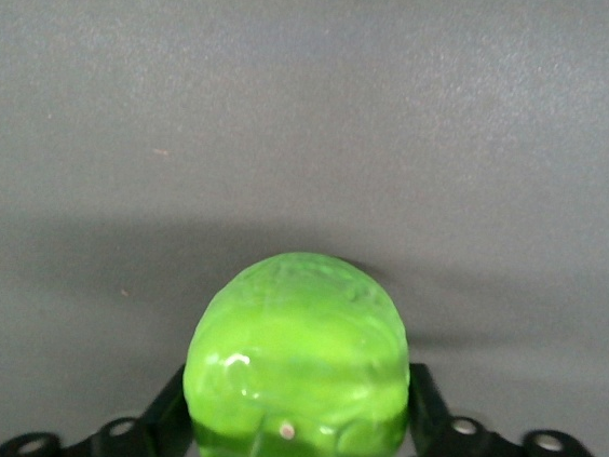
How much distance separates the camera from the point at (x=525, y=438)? ~9.9 cm
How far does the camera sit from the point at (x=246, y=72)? ~16.8 cm
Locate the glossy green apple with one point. (x=297, y=371)
